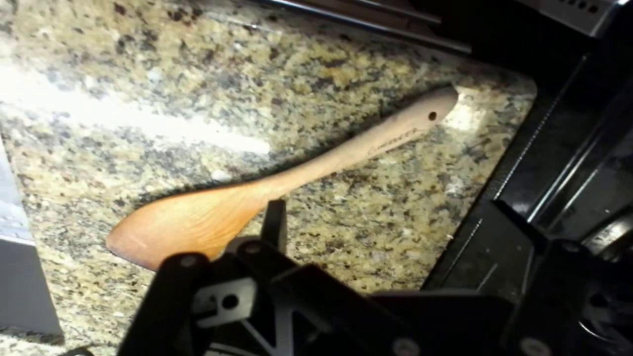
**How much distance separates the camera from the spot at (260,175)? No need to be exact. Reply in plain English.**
The distance between the lens and the spot at (260,175) is 31cm.

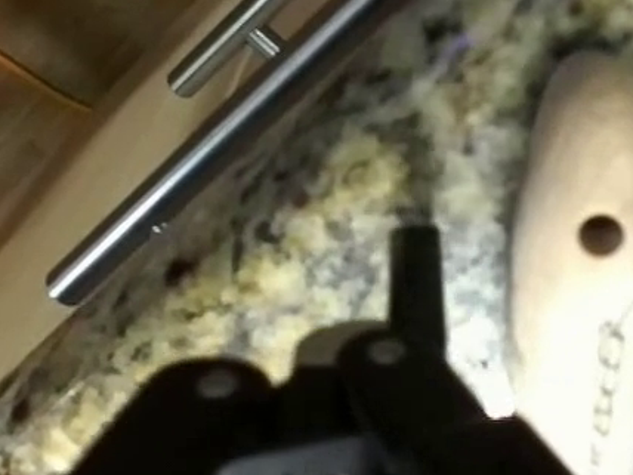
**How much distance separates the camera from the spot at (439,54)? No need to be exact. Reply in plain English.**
The distance between the lens and the spot at (439,54) is 16cm.

